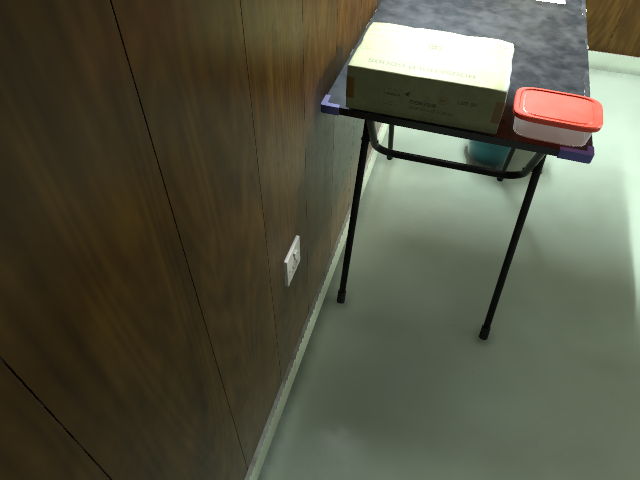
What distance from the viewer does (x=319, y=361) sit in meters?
1.515

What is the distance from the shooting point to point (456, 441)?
1358 mm

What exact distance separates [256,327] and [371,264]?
811 mm

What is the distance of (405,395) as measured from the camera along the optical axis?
1.444m

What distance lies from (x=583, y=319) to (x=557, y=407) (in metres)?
0.338

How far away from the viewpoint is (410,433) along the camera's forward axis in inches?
54.01

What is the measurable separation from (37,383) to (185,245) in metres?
0.246

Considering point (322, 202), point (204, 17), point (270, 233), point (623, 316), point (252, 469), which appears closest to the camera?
point (204, 17)

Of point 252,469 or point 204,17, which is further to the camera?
point 252,469

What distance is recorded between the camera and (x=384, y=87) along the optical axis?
103.7 centimetres

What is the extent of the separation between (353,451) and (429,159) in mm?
818

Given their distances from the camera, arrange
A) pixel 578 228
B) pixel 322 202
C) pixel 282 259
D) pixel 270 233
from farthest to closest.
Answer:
pixel 578 228, pixel 322 202, pixel 282 259, pixel 270 233

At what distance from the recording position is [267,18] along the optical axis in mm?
723

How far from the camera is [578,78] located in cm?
118.5

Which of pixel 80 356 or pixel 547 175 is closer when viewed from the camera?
pixel 80 356

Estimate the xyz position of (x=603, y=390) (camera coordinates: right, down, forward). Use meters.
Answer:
(0.807, 0.429, 1.458)

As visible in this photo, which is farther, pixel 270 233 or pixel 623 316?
pixel 623 316

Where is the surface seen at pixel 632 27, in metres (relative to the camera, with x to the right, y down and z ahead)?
(1.512, -1.028, 2.477)

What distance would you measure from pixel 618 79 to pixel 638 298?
1435 mm

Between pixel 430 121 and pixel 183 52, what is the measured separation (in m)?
0.650

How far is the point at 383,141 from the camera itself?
2.233 m

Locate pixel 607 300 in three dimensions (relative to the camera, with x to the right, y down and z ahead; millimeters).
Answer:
(937, 197, 1669)

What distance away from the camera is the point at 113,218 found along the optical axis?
18.71 inches
